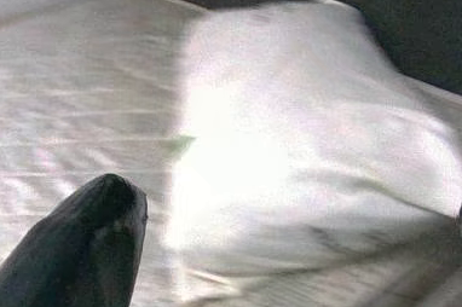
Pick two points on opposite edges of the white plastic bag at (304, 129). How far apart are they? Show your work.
True size ≈ 30.0 cm
Endpoints: (174, 167), (420, 96)
Size in the image = √((420 - 174)² + (167 - 96)²) = 256 px
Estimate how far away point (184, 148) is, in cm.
58.3
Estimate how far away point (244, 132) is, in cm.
55.0
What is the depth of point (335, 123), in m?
0.529
